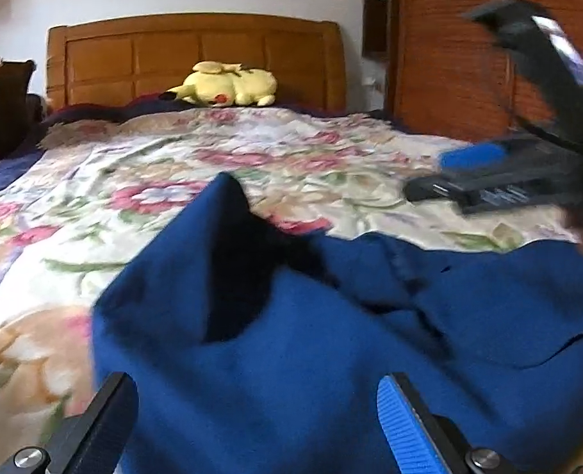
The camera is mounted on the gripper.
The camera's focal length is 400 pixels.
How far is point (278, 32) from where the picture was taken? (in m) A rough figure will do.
It's roughly 1.67 m from the lens.
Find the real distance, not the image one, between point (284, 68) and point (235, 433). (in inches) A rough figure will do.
About 70 in.
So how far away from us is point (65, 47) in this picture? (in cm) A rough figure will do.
Estimated at 136 cm.
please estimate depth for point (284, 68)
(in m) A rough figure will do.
1.72 m or so.
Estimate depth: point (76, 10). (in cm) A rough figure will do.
Depth: 137 cm.
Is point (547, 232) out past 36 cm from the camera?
yep
